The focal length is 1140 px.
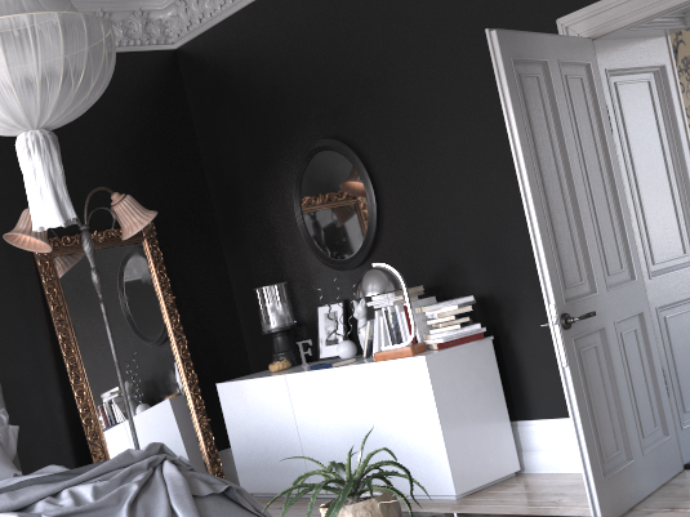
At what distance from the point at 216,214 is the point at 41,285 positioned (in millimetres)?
1587

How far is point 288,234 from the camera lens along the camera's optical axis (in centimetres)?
858

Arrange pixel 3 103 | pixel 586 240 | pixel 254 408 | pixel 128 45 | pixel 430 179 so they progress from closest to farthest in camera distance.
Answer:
pixel 3 103
pixel 586 240
pixel 430 179
pixel 254 408
pixel 128 45

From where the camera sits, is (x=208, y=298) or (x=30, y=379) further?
(x=208, y=298)

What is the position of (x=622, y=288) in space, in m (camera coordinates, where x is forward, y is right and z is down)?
(5.85, 1.43, 0.15)

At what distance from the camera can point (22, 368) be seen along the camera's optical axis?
8190 mm

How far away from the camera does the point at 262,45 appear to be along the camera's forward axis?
332 inches

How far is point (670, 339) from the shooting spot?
20.5 feet

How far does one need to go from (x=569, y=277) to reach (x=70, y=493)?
267 cm

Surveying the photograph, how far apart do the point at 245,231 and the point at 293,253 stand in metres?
0.63

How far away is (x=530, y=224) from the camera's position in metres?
5.26

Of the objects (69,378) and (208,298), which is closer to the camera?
(69,378)

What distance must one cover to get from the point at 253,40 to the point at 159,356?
245 centimetres

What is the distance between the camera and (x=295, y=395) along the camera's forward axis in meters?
7.68

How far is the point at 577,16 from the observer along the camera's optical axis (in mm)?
6134

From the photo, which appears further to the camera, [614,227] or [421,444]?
[421,444]

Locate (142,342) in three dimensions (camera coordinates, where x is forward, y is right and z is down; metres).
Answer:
(8.66, -1.52, 0.64)

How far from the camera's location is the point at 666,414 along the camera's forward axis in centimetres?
598

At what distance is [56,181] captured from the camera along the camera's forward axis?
15.0 feet

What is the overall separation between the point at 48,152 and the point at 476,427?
324 cm

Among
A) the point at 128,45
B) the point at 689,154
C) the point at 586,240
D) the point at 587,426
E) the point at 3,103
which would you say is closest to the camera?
the point at 3,103

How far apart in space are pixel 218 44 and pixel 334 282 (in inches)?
89.3

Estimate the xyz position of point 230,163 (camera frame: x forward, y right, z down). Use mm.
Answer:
(9036, -890, -736)
